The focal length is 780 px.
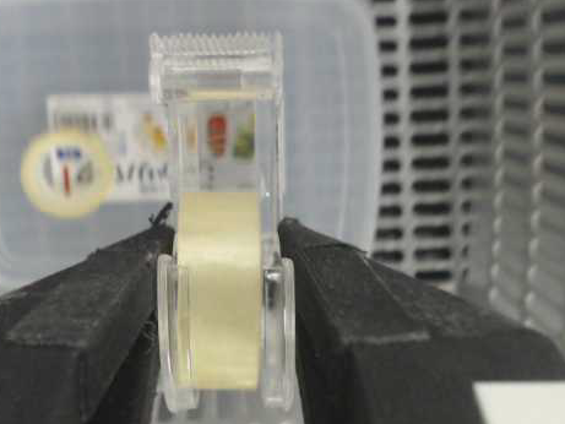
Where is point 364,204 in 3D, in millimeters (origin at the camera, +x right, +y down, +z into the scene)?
(41, -4, 396)

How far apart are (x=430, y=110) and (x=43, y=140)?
232mm

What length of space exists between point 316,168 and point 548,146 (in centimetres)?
12.1

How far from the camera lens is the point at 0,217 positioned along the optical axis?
38.2cm

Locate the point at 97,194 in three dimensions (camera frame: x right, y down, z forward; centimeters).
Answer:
(-9.0, -0.9, 37.4)

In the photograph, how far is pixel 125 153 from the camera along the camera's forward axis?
0.378 m

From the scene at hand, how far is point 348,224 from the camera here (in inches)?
15.74

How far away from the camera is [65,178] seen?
1.238 feet

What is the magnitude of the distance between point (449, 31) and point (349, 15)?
0.351ft

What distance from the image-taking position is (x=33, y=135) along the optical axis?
37.4cm

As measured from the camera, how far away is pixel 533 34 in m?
0.405

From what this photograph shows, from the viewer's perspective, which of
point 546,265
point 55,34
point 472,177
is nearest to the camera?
point 55,34

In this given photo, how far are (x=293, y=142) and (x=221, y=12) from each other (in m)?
0.072

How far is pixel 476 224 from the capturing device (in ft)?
1.599

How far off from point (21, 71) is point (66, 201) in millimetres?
66

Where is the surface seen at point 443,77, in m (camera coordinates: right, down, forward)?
(0.095, -0.079, 0.465)

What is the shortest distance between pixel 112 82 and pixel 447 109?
0.680 ft

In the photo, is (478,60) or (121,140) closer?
(121,140)

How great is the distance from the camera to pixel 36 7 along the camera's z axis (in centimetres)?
36.1

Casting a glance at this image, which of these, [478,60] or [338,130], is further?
[478,60]

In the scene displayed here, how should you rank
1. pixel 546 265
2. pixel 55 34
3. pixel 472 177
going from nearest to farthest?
pixel 55 34 < pixel 546 265 < pixel 472 177

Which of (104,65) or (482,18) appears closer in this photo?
(104,65)

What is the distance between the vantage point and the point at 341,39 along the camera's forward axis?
14.85 inches
